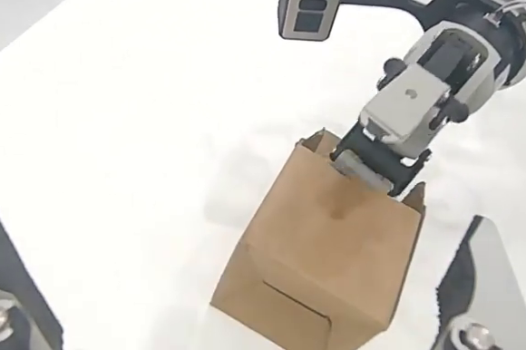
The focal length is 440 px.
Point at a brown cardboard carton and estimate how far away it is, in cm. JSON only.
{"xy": [317, 270], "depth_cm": 20.4}
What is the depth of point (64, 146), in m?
0.31
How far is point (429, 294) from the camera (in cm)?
31.6
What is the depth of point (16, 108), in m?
0.32
